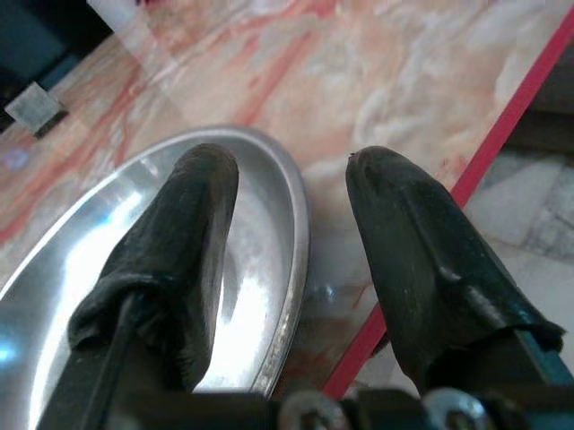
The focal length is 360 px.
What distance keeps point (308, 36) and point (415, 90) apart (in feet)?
0.45

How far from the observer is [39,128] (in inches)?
20.65

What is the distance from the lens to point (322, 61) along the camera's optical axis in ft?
0.84

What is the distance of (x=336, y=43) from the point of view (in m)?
0.26

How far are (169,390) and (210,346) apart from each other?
10 millimetres

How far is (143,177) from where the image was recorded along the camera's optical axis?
210mm

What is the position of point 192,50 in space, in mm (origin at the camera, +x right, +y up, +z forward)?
(-111, 190, 425)

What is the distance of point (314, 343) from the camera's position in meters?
0.13

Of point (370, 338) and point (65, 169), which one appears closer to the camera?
point (370, 338)

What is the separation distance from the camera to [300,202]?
0.14 meters

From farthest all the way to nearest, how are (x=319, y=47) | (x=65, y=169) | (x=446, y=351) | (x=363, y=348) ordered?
(x=65, y=169)
(x=319, y=47)
(x=363, y=348)
(x=446, y=351)

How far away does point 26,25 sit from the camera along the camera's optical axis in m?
0.84

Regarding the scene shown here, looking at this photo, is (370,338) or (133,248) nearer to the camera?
(133,248)

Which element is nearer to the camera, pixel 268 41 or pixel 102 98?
pixel 268 41

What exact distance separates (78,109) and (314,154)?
479mm

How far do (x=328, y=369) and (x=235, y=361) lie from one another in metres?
0.04

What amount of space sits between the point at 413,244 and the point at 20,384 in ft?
0.65

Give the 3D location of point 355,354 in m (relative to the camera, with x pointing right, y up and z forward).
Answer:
(0.022, -0.046, 0.117)

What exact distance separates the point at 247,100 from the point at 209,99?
0.182 feet

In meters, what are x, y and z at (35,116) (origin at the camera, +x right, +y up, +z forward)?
(-0.358, 0.136, 0.514)

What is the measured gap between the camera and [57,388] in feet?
0.20

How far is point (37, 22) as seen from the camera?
33.21 inches

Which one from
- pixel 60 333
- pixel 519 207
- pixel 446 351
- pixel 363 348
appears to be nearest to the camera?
pixel 446 351
